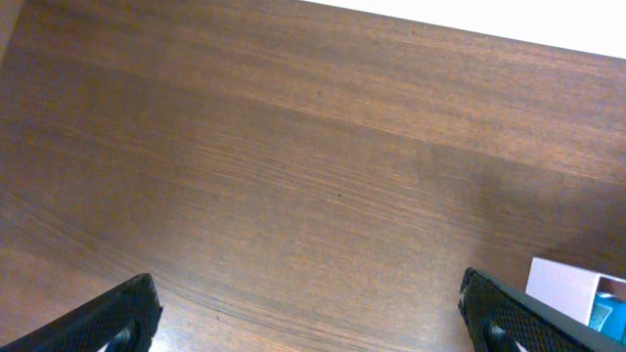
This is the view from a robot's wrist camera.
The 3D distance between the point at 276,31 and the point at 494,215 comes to 360 mm.
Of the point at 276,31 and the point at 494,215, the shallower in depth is the point at 494,215.
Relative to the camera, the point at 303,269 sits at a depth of 386 mm.
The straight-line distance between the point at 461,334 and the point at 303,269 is 194 mm.
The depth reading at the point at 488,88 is 386 mm.
